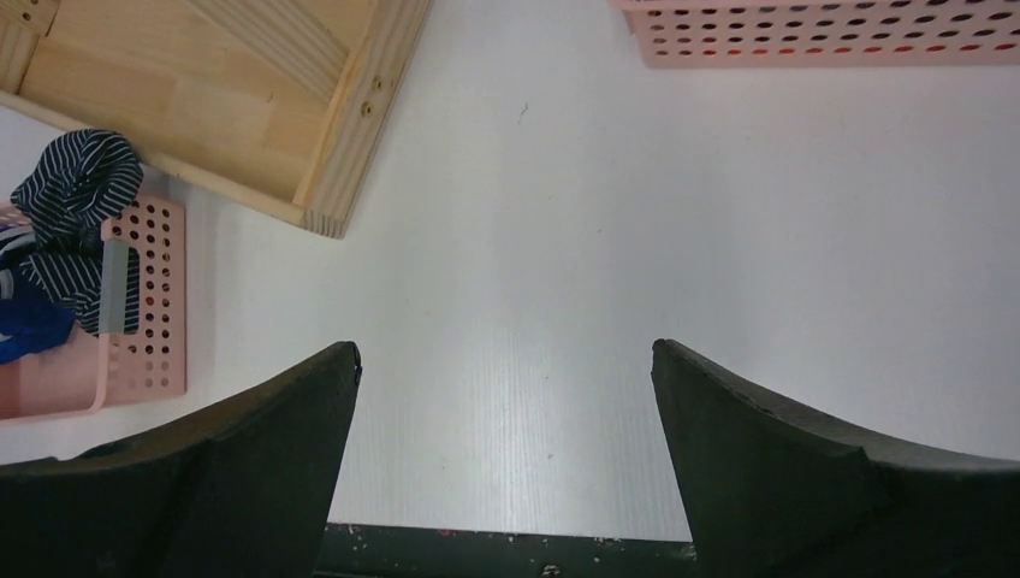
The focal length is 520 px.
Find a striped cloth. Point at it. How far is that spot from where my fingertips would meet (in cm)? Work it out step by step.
Where the fingertips would meet: at (501, 349), depth ≈ 15.0 cm
Striped cloth: at (79, 189), depth ≈ 41.5 cm
Forward = object depth - fingertip depth = 41.5 - 15.0 = 26.5 cm
Right of the fingertips ≈ -34.3 cm
Down from the fingertips ≈ -9.8 cm
Total distance = √(forward² + right² + down²) = √(26.5² + (-34.3)² + (-9.8)²) = 44.4 cm
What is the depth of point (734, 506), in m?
0.095
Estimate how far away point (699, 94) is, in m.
0.351
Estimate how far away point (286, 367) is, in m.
0.451
